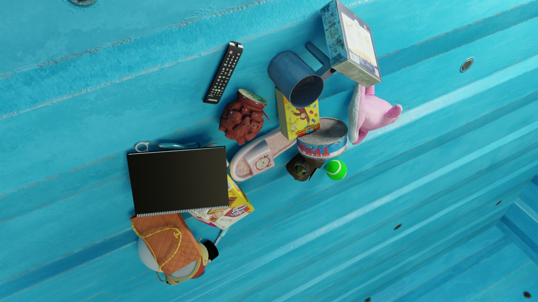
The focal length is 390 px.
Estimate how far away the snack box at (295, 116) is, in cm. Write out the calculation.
Edge pixels: (275, 88), (319, 127)
Physical size ≈ 14.0 cm
Size in pixels = √((319 − 275)² + (127 − 88)²) = 59 px
Distance = focal length × physical size / size in pixels = 390 × 14.0 / 59 = 92.5 cm
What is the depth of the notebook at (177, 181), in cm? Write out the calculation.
Edge pixels: (130, 184), (227, 178)
Physical size ≈ 21.3 cm
Size in pixels = √((227 − 130)² + (184 − 178)²) = 97 px
Distance = focal length × physical size / size in pixels = 390 × 21.3 / 97 = 85.6 cm
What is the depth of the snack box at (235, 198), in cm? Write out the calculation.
Edge pixels: (199, 220), (236, 183)
Physical size ≈ 13.7 cm
Size in pixels = √((236 − 199)² + (220 − 183)²) = 52 px
Distance = focal length × physical size / size in pixels = 390 × 13.7 / 52 = 102.8 cm
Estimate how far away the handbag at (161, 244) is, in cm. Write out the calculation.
Edge pixels: (133, 215), (169, 274)
Physical size ≈ 17.3 cm
Size in pixels = √((169 − 133)² + (274 − 215)²) = 69 px
Distance = focal length × physical size / size in pixels = 390 × 17.3 / 69 = 97.8 cm
